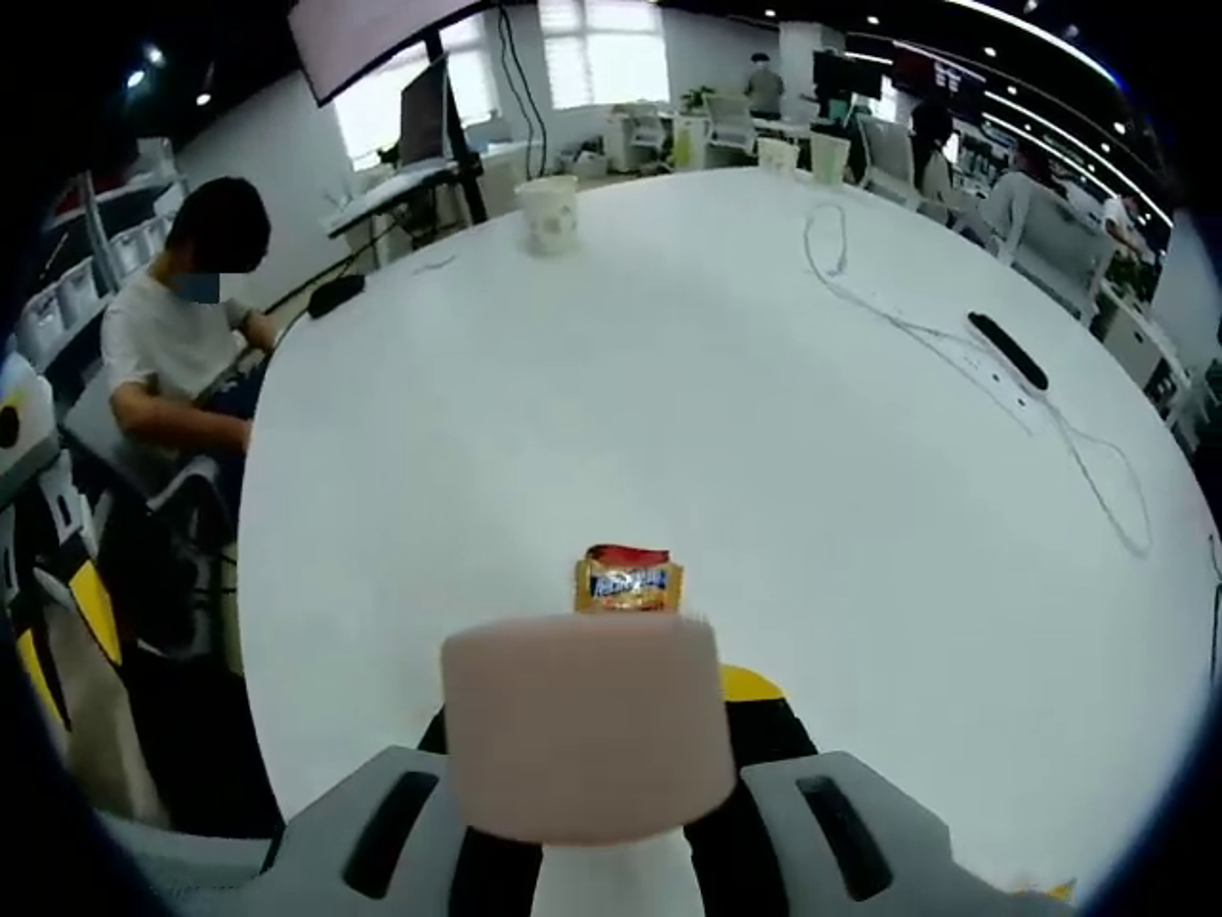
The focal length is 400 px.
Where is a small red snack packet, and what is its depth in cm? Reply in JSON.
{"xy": [621, 577], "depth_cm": 15.3}
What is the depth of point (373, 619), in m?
0.171
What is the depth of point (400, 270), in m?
0.472
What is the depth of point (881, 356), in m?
0.258
